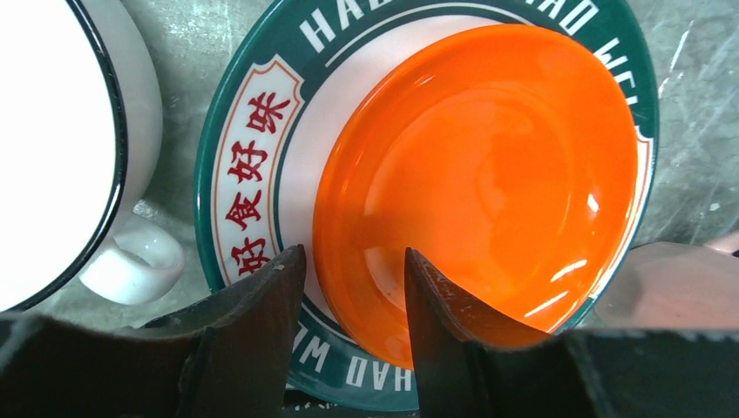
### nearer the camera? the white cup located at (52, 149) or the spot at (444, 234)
The white cup located at (52, 149).

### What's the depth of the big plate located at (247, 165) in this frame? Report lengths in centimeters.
That's 12.8 cm.

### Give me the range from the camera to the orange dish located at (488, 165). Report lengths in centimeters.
Looks like 15.9 cm.

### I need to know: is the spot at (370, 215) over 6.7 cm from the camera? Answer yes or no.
Yes

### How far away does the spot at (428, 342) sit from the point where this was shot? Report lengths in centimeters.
It's 8.9 cm away.

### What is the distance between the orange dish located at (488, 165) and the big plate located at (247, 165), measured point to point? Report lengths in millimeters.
About 97 mm apart.

